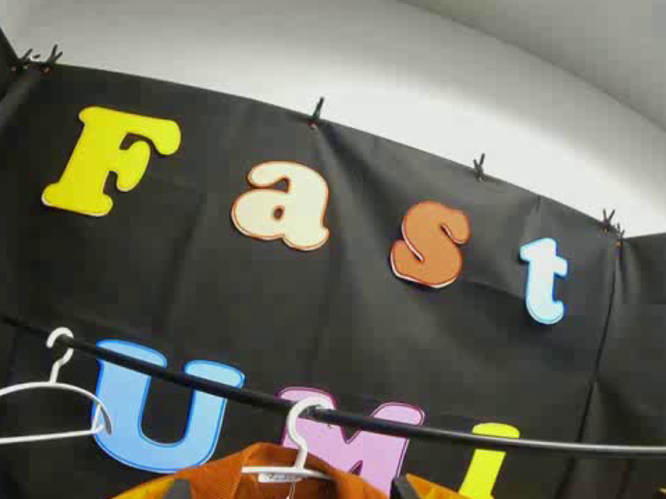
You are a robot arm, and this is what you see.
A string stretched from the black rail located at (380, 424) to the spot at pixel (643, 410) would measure 0.953 m.
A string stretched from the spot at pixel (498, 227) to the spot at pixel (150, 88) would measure 1.068 m.
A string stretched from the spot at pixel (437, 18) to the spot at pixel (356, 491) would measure 2.374 m.
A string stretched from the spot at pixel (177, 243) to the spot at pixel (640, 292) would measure 1.335 m.
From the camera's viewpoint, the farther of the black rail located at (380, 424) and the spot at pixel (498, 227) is the spot at pixel (498, 227).
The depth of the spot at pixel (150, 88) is 1.087 m.
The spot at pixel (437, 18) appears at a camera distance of 2.015 m.
